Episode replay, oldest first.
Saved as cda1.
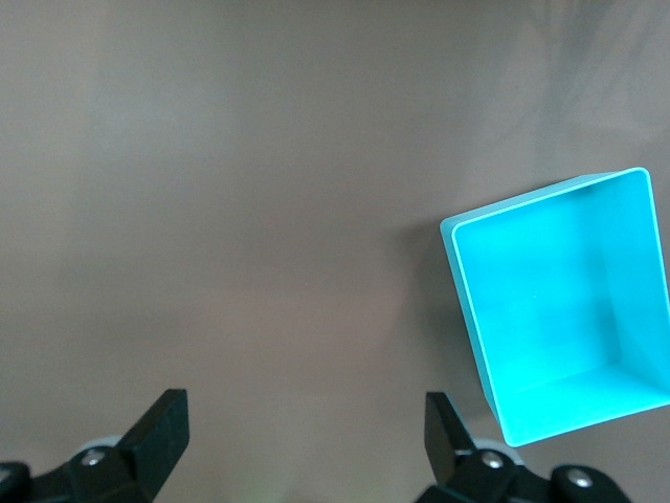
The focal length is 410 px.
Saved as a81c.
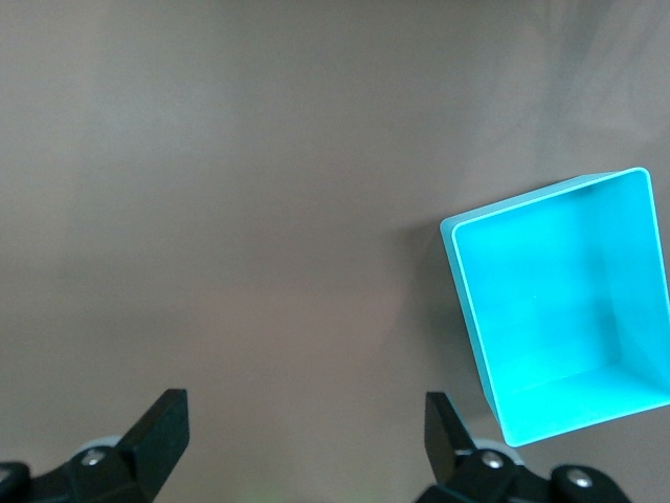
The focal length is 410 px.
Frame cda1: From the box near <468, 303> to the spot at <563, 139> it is 27 cm.
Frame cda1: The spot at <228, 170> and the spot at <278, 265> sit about 15 cm from each other.
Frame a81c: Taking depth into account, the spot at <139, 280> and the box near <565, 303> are 64 cm apart.
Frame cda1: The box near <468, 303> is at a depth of 53 cm.
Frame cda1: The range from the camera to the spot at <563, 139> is 56 cm.
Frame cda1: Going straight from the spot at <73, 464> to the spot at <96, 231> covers 56 cm.
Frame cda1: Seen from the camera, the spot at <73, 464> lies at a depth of 10 cm.
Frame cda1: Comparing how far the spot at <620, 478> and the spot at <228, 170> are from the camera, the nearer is the spot at <228, 170>.
